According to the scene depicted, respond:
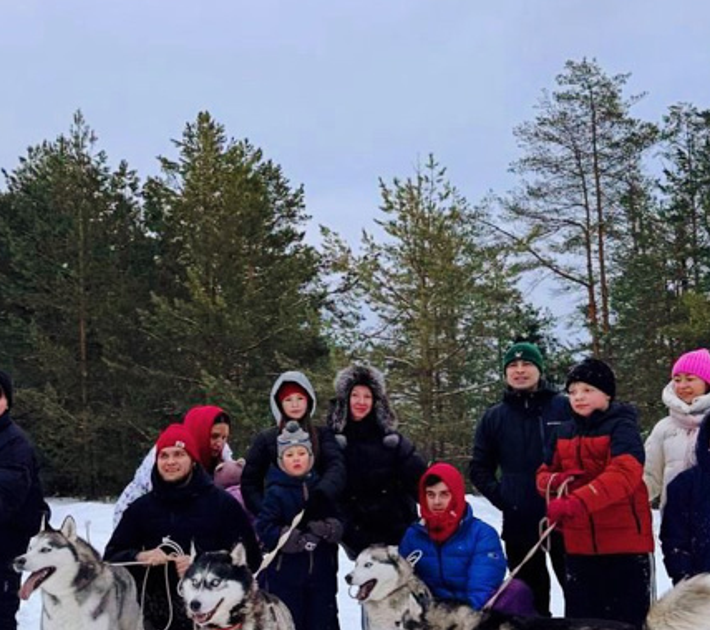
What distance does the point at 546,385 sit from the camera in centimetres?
583

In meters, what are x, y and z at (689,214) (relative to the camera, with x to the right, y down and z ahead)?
(8.78, -2.60, 22.45)

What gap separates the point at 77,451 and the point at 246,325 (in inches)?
260

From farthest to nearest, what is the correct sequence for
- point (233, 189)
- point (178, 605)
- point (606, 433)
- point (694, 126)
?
1. point (694, 126)
2. point (233, 189)
3. point (178, 605)
4. point (606, 433)

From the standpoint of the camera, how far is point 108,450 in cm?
2083

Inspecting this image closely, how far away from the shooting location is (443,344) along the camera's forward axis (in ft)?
52.6

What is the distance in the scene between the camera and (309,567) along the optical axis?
548cm

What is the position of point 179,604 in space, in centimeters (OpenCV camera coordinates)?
(-126, 208, 562)

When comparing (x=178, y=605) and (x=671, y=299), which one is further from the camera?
(x=671, y=299)

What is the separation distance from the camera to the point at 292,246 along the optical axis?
20.5 meters

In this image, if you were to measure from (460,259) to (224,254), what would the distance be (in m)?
5.70

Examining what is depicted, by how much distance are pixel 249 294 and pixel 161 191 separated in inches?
172

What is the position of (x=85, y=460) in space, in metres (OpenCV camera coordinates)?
(-7.04, 3.77, 20.55)

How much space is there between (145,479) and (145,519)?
65 centimetres

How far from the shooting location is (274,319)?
61.0ft

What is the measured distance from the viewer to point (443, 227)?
16.0 m

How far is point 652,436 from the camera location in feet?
16.6

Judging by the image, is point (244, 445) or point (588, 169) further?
point (588, 169)

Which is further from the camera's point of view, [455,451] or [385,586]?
[455,451]

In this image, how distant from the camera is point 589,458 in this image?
4713 millimetres

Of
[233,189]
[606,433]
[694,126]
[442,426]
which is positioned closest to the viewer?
[606,433]

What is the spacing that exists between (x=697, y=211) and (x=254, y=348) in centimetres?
1256

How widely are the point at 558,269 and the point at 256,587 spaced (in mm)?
17992
